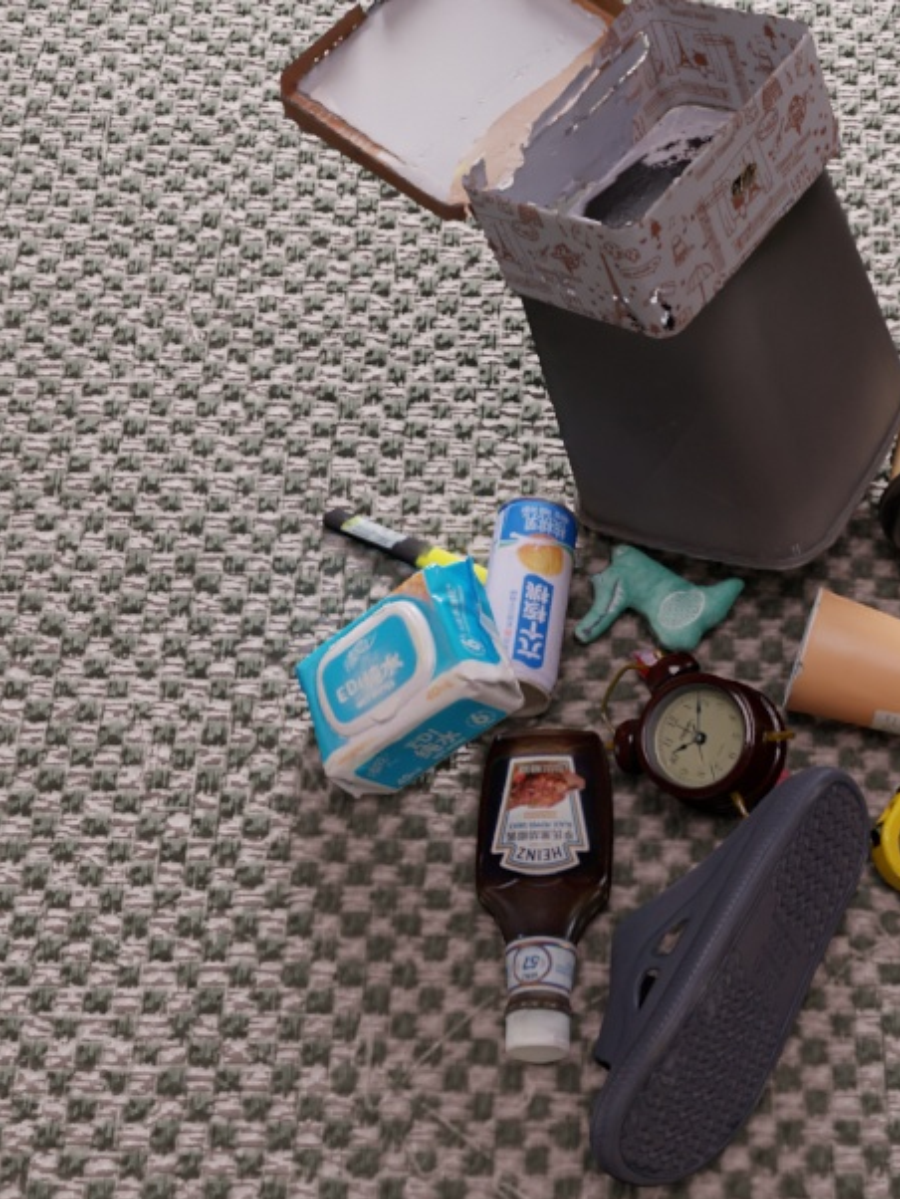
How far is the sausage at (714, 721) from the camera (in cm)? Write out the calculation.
Edges: (614, 735), (793, 735)
Real size: about 11.0 cm
Apparent size = 793 - 614 = 179 px
Focal length: about 1830 px
Distance from the camera = focal length * real size / apparent size = 1830 * 11.0 / 179 = 112.5 cm
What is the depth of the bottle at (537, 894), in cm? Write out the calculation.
Edges: (543, 728), (543, 1063)
Real size: about 19.3 cm
Apparent size = 1063 - 728 = 335 px
Distance from the camera = focal length * real size / apparent size = 1830 * 19.3 / 335 = 105.4 cm
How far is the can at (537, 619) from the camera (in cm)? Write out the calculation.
Edges: (544, 499), (514, 715)
Real size: about 13.6 cm
Apparent size = sqrt((544 - 514)^2 + (715 - 499)^2) = 218 px
Distance from the camera = focal length * real size / apparent size = 1830 * 13.6 / 218 = 114.2 cm
